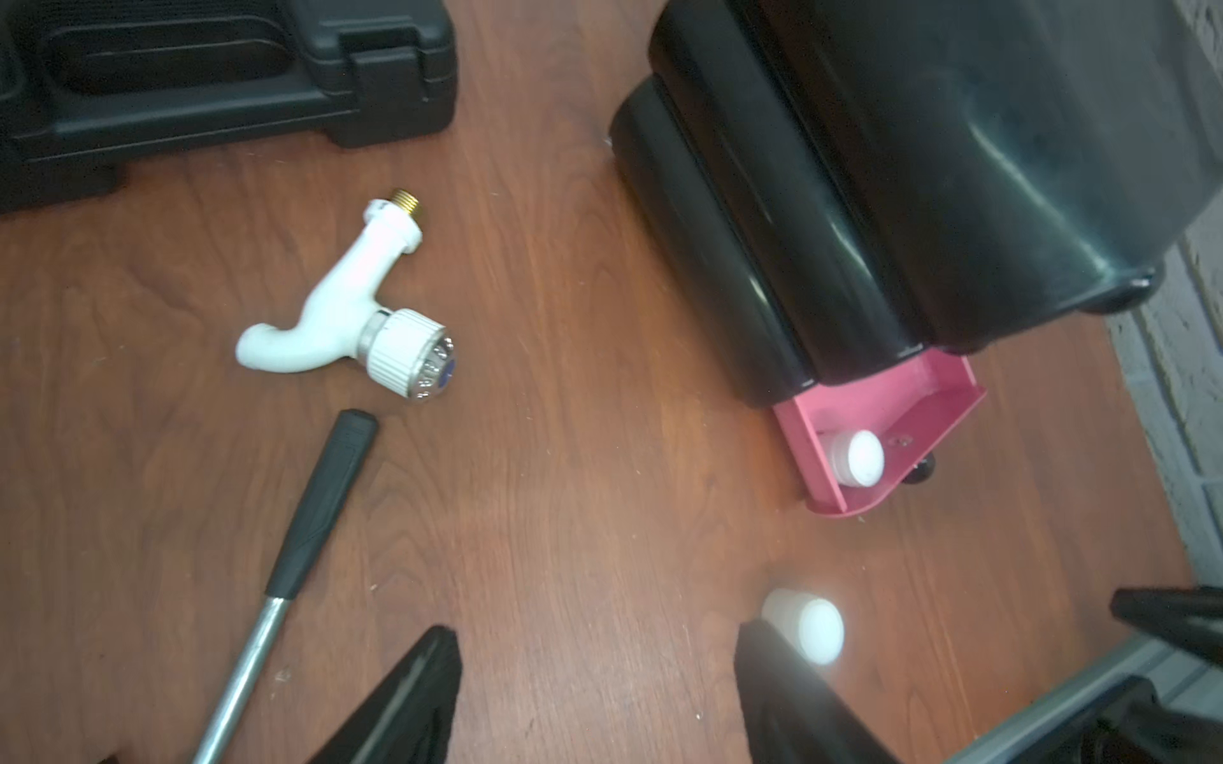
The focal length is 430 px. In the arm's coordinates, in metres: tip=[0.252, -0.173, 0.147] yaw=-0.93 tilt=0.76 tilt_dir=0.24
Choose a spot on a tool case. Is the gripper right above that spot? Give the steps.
Tool case: pixel (125, 77)
Going straight down, the gripper lands at: (508, 553)
Error right in the image ≈ -0.181 m
Error up in the image ≈ 0.199 m
Image right, in the arm's axes = (cos(yaw), sin(yaw)) = (cos(-0.93), sin(-0.93)) = (0.598, -0.802)
Image up, in the arm's axes = (-sin(yaw), cos(yaw)) = (0.802, 0.598)
Move = error right * image right + error up * image up = -0.181 * (0.598, -0.802) + 0.199 * (0.802, 0.598) = (0.051, 0.264) m
New position = tip + move = (0.252, -0.173) + (0.051, 0.264) = (0.303, 0.091) m
Length of the move = sqrt(0.051^2 + 0.264^2) = 0.269 m
Lined up (within 0.02 m)? 0.269 >= 0.02, so no
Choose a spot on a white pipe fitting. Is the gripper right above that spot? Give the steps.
White pipe fitting: pixel (401, 346)
Going straight down, the gripper lands at: (508, 553)
Error right in the image ≈ -0.057 m
Error up in the image ≈ 0.090 m
Image right, in the arm's axes = (cos(yaw), sin(yaw)) = (cos(-0.93), sin(-0.93)) = (0.598, -0.802)
Image up, in the arm's axes = (-sin(yaw), cos(yaw)) = (0.802, 0.598)
Move = error right * image right + error up * image up = -0.057 * (0.598, -0.802) + 0.090 * (0.802, 0.598) = (0.038, 0.100) m
New position = tip + move = (0.252, -0.173) + (0.038, 0.100) = (0.290, -0.073) m
Length of the move = sqrt(0.038^2 + 0.100^2) = 0.107 m
Lined up (within 0.02 m)? 0.107 >= 0.02, so no
